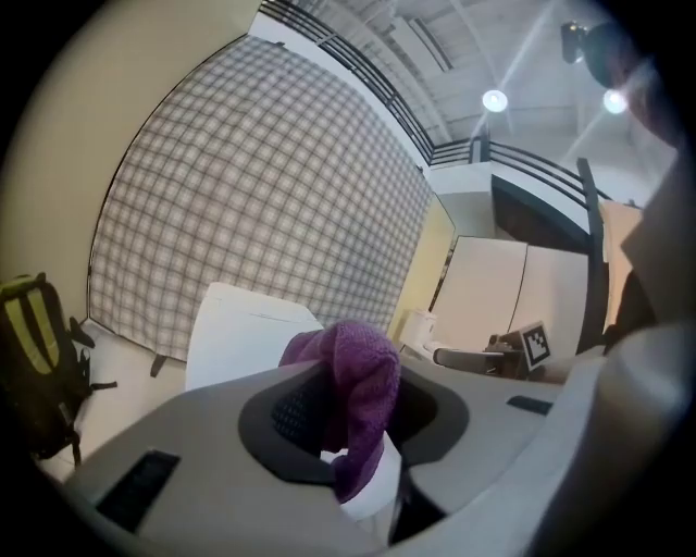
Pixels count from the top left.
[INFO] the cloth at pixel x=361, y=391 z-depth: 80 mm
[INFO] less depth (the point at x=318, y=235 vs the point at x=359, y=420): The point at x=359, y=420
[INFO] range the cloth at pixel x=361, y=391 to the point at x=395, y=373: 21 mm
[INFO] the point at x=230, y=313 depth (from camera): 382 mm
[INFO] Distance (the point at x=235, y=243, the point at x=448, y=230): 2151 mm
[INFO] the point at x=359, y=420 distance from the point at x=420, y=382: 41 mm
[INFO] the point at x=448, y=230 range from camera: 1830 mm
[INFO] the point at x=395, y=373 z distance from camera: 80 mm
